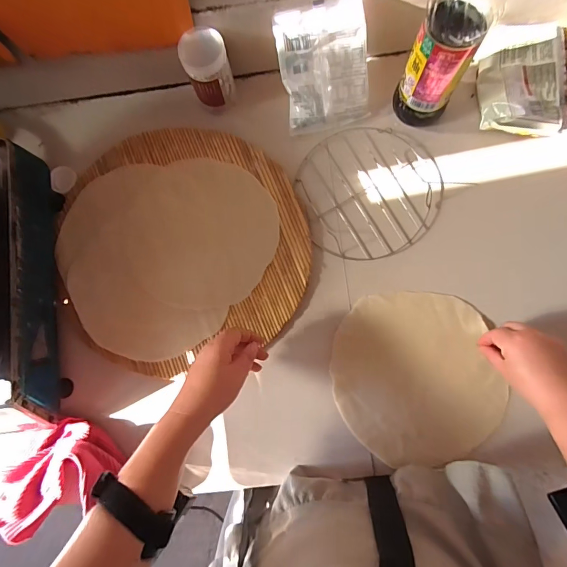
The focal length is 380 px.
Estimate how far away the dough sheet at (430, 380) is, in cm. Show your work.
Endpoints: (332, 386), (509, 386)
True size ≈ 22.9 cm
Size in pixels = 509 − 332 = 177 px
Distance = focal length × true size / size in pixels = 380 × 22.9 / 177 = 49.2 cm
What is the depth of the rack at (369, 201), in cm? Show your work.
Endpoints: (294, 187), (444, 188)
True size ≈ 21.1 cm
Size in pixels = √((444 − 294)² + (188 − 187)²) = 150 px
Distance = focal length × true size / size in pixels = 380 × 21.1 / 150 = 53.5 cm
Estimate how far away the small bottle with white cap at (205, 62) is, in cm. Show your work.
Endpoints: (195, 27), (218, 107)
True size ≈ 11.4 cm
Size in pixels = √((218 − 195)² + (107 − 27)²) = 83 px
Distance = focal length × true size / size in pixels = 380 × 11.4 / 83 = 52.2 cm
